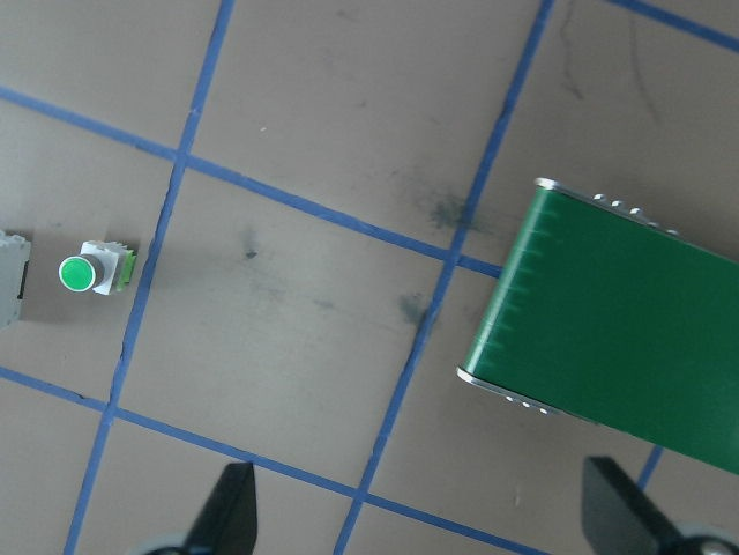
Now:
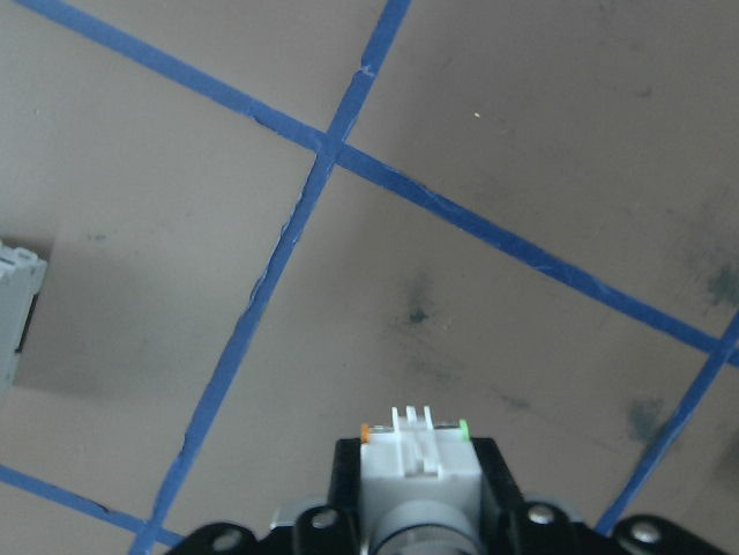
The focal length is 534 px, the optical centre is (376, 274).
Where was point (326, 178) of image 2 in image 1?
[181, 176]
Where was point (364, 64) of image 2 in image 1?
[192, 108]
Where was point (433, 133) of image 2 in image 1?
[240, 142]
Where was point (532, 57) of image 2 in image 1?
[290, 90]
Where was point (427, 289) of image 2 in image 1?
[253, 237]
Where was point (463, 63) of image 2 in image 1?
[250, 99]
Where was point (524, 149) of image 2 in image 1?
[296, 145]
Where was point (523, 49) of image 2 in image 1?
[284, 86]
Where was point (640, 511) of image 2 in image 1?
[425, 374]
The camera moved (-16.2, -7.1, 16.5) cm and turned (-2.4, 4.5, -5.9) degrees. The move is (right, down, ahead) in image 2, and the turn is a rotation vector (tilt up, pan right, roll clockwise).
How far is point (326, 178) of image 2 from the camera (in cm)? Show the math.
Match in image 1: (181, 176)
Lens distortion: small
With the camera's turn undone = (181, 176) rotated by (2.4, -4.5, 5.9) degrees = (143, 127)
Shift in x = 143 - 326 = -183 px
Pixels from centre = 143 - 376 = -233 px
Depth = (focal length × move right - pixels from centre × move ahead) / shift = (534 × (-16.2) - (-233) × 16.5) / (-183) = (-8650.8 - (-3844.5)) / (-183) = -4806.3 / (-183) = 26.3 cm
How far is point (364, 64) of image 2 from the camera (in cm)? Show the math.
Match in image 1: (192, 108)
Lens distortion: small
With the camera's turn undone = (192, 108) rotated by (2.4, -4.5, 5.9) degrees = (161, 57)
Shift in x = 161 - 364 = -203 px
Pixels from centre = 161 - 376 = -215 px
Depth = (focal length × move right - pixels from centre × move ahead) / shift = (534 × (-16.2) - (-215) × 16.5) / (-203) = (-8650.8 - (-3547.5)) / (-203) = -5103.3 / (-203) = 25.1 cm
